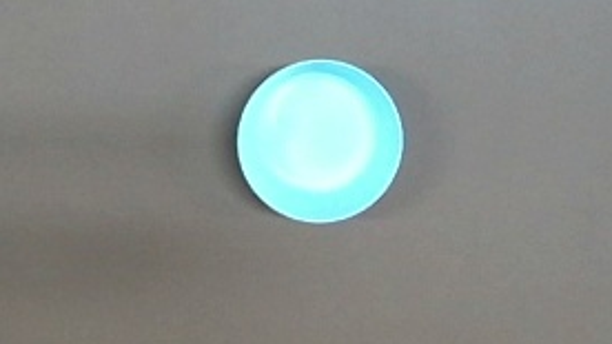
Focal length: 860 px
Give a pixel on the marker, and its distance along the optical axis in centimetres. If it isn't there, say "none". none
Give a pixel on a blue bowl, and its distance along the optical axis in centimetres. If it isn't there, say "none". column 320, row 140, 65.1 cm
